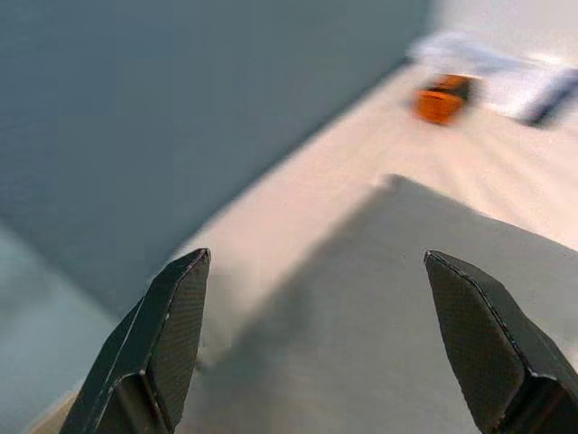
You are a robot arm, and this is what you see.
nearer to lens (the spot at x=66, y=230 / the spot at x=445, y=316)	the spot at x=445, y=316
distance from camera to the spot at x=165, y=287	3 inches
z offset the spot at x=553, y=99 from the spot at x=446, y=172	3 inches
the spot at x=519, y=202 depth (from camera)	19 inches
